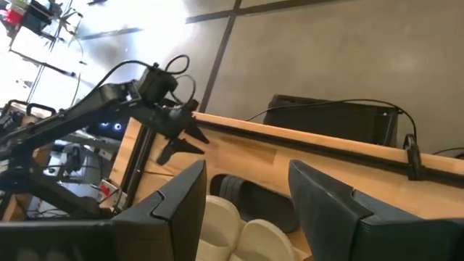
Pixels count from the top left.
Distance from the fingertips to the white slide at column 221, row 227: 24.7 centimetres.
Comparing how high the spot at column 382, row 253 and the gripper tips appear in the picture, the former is lower.
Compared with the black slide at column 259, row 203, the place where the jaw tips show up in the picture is higher.
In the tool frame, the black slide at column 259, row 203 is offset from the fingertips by 5.2 centimetres right, 27.5 centimetres down and 33.2 centimetres forward.
